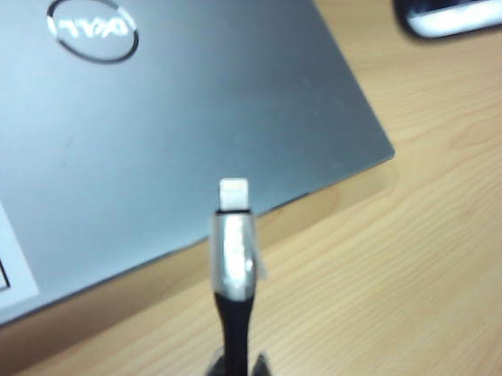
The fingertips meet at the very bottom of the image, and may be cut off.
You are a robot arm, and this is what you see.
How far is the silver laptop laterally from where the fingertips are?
6.1 centimeters to the left
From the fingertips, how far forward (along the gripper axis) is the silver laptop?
around 12.4 centimeters
